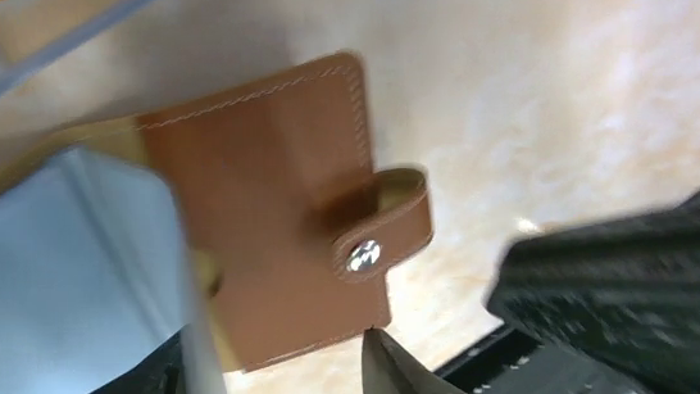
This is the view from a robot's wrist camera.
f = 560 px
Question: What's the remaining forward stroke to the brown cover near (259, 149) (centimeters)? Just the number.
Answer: 4

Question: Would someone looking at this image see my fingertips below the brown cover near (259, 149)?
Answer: yes

